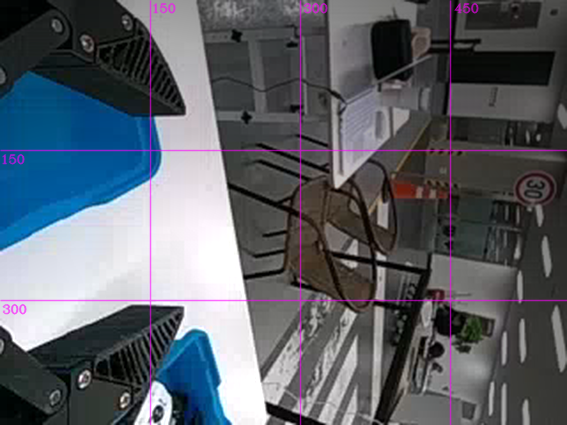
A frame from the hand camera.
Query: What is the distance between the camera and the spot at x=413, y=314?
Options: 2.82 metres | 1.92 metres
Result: 1.92 metres
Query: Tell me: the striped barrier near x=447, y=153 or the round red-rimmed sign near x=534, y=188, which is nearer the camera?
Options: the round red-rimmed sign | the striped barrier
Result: the round red-rimmed sign
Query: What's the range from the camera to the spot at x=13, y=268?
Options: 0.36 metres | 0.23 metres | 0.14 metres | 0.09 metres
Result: 0.36 metres
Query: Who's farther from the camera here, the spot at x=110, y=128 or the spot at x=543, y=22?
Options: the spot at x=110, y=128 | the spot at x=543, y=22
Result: the spot at x=543, y=22
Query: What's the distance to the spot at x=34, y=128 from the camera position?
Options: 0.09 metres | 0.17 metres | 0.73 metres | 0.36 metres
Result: 0.36 metres
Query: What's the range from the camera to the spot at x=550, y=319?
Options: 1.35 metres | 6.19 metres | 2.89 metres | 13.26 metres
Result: 6.19 metres
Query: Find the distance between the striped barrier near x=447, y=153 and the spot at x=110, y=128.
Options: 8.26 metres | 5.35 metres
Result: 8.26 metres
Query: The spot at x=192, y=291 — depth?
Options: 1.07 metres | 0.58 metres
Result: 0.58 metres
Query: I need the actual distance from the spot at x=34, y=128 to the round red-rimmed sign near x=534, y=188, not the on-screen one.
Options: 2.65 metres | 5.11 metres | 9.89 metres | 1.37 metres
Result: 5.11 metres
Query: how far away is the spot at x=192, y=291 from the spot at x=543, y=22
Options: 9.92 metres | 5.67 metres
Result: 9.92 metres
